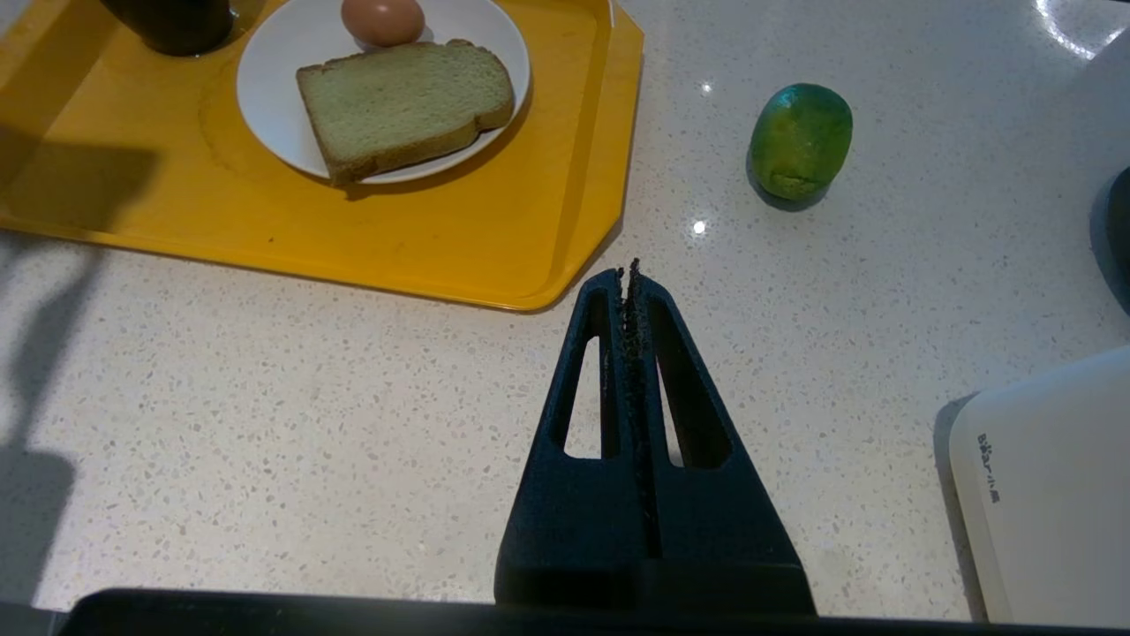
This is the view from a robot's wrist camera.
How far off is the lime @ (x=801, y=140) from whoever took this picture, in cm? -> 33.3 centimeters
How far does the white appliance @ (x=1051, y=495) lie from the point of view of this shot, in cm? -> 23.7 centimeters
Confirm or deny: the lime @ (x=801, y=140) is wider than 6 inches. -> no
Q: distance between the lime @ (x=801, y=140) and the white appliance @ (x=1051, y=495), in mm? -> 215 millimeters
